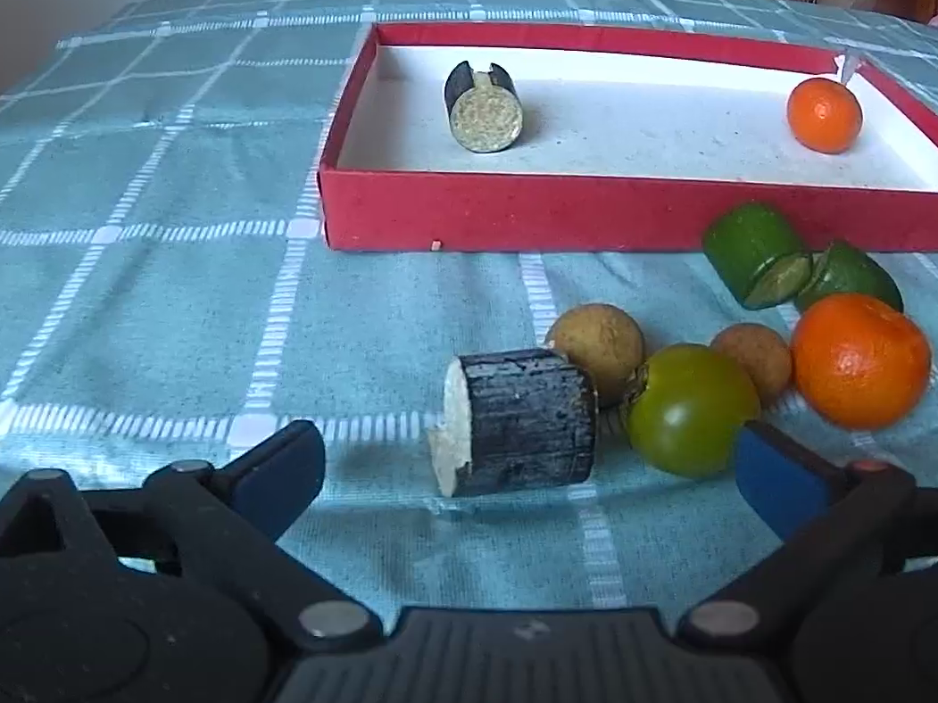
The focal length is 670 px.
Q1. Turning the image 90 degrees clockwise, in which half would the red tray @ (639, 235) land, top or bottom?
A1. Bottom.

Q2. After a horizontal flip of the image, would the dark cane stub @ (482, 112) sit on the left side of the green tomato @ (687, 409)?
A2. No.

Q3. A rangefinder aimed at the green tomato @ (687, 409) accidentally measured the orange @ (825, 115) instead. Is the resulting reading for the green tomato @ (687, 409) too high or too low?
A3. Too high.

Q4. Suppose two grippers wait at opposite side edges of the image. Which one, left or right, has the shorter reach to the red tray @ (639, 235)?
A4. Right.

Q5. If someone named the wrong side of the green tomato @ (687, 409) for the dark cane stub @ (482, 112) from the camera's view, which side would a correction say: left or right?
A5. Left.

